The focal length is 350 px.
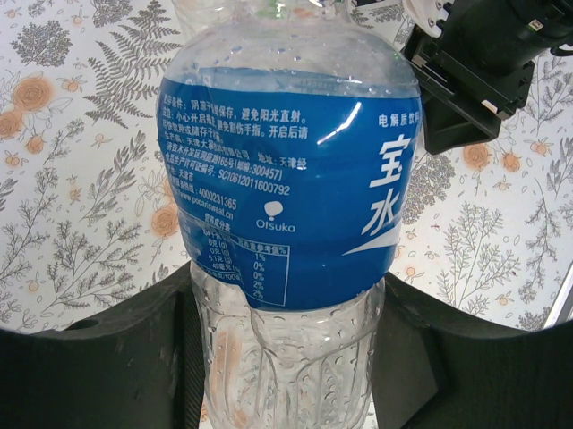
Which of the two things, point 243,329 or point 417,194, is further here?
point 417,194

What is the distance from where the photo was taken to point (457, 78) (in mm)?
251

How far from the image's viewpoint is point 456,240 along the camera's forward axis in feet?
1.17

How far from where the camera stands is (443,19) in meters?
0.25

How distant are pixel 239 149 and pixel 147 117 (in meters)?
0.35

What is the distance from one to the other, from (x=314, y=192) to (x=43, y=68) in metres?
0.44

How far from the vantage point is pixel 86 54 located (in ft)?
1.25

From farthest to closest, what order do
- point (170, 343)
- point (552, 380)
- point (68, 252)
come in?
point (68, 252), point (170, 343), point (552, 380)

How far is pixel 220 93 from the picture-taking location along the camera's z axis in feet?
0.20

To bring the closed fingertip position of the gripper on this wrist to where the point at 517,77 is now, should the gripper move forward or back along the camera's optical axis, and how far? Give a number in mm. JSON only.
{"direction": "forward", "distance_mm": 109}

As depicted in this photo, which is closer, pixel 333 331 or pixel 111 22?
pixel 333 331

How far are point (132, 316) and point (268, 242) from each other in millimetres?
39

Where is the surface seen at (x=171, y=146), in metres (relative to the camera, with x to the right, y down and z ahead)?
(-0.023, -0.015, 0.074)

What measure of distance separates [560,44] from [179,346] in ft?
0.92

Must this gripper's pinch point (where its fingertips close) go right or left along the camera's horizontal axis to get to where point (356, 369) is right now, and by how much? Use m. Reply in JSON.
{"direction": "right", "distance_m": 0.019}

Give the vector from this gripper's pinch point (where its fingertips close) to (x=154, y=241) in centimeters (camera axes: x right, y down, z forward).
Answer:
(-12.9, 0.8, 19.8)

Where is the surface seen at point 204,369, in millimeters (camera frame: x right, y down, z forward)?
(-26, 52, 117)

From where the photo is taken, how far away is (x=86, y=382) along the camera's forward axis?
56 mm

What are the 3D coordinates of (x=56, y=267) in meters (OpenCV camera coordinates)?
(-0.222, 0.052, 0.341)

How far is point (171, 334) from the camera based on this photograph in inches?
3.45

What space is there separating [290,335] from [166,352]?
0.03 meters

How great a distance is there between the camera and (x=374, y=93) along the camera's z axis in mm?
61

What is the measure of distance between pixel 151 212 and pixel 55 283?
0.11 meters

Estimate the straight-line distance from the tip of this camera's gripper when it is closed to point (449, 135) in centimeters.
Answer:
23.7

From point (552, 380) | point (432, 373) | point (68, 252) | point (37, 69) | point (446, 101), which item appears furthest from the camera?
point (37, 69)

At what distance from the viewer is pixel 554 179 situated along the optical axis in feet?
1.22

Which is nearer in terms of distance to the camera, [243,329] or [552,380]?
[552,380]
